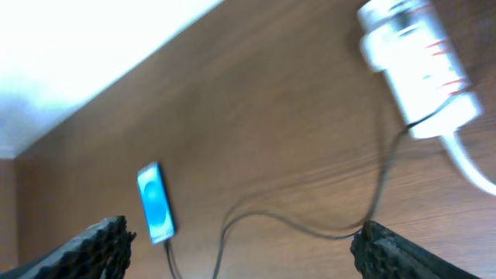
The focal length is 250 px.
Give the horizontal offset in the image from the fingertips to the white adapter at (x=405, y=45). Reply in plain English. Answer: Roughly 7.6 in right for the white adapter.
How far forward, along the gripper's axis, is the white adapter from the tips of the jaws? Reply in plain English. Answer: 10.0 in forward.
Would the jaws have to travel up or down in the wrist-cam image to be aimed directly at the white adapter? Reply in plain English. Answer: Needs to go up.
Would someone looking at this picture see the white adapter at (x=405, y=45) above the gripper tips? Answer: Yes.
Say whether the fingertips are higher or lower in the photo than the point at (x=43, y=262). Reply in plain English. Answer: In the photo, the fingertips appear higher than the point at (x=43, y=262).
